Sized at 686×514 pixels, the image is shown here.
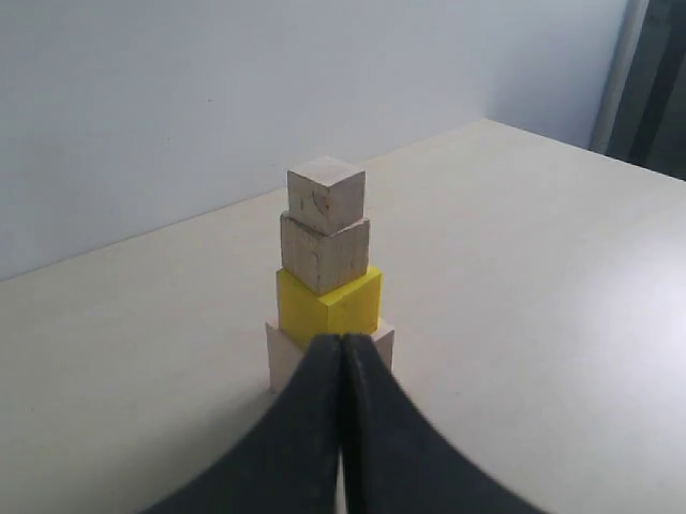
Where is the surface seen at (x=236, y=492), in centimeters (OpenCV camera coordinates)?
(-1.2, 3.0, 6.1)

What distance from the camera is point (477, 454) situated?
436 mm

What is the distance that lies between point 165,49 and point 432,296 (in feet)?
1.431

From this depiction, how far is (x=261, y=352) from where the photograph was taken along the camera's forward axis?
534 mm

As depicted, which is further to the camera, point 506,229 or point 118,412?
point 506,229

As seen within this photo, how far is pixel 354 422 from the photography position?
0.289ft

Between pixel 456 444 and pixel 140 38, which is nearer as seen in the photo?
pixel 456 444

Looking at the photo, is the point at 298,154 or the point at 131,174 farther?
the point at 298,154

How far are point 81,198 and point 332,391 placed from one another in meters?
0.649

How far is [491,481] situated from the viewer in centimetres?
6.6

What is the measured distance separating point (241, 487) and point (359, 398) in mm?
30

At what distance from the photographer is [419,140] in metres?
1.031

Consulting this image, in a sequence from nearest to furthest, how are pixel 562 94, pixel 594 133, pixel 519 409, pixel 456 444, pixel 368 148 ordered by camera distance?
pixel 456 444
pixel 519 409
pixel 368 148
pixel 562 94
pixel 594 133

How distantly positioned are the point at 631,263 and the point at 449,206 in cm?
25.4

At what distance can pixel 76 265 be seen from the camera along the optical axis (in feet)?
2.183

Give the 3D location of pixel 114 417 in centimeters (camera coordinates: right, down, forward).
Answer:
(-19.9, 16.1, 46.7)

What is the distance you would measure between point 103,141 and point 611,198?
2.404 feet

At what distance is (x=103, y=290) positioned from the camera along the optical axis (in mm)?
621

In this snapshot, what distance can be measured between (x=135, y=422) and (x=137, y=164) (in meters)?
0.345

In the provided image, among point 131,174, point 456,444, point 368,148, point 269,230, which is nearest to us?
point 456,444

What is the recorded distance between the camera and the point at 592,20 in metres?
1.254

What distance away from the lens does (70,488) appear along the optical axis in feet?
1.341

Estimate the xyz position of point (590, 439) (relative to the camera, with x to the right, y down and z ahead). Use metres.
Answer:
(0.210, 0.174, 0.450)
